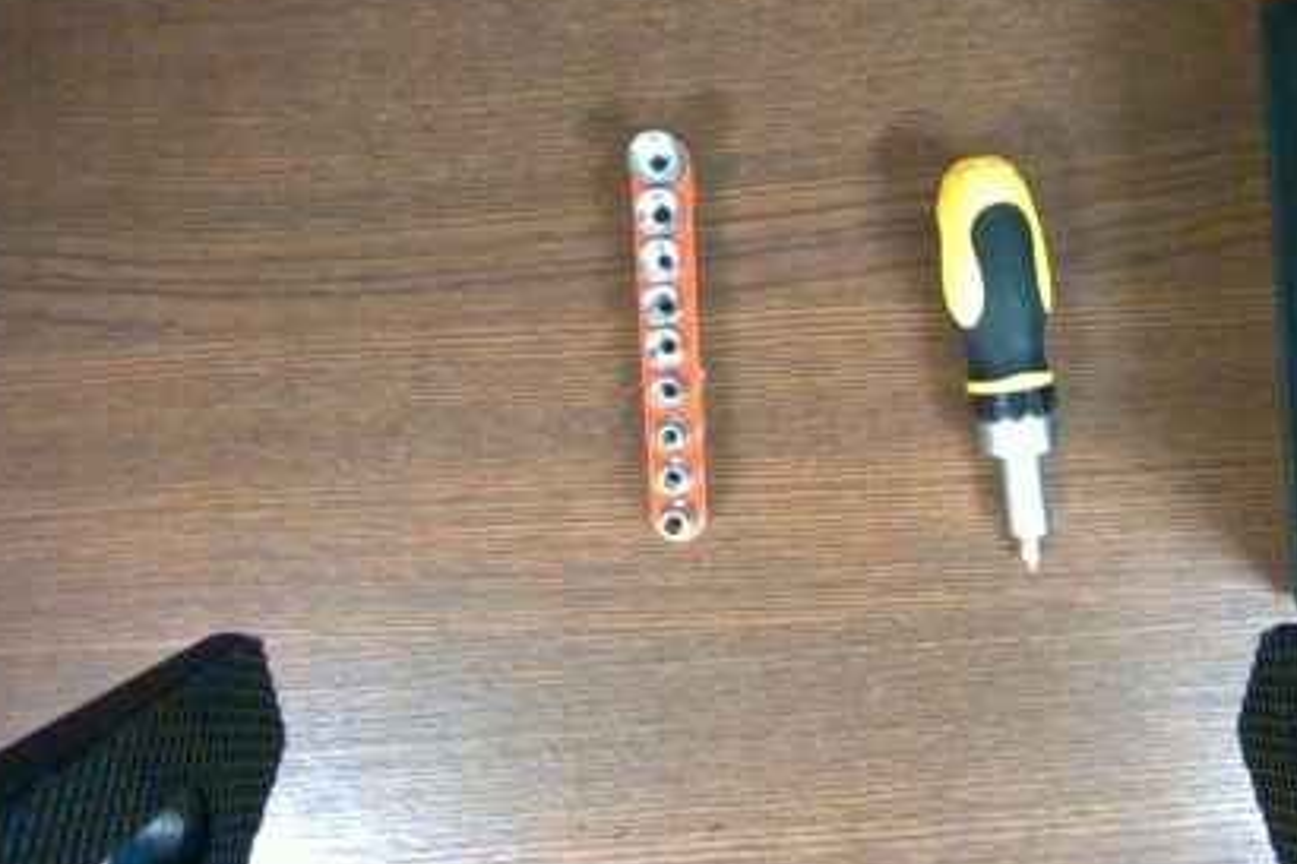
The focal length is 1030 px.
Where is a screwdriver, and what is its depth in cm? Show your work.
Position in the image: (994, 242)
Edge pixels: (986, 156), (1018, 550)
Apparent span = sqrt((1018 - 986)^2 + (550 - 156)^2) = 395 px
Real span ≈ 11.6 cm
Distance = focal length * real span / apparent span = 1030 * 11.6 / 395 = 30.2 cm
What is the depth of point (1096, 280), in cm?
31.2
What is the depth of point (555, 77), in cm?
32.4
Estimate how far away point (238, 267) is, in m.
0.325
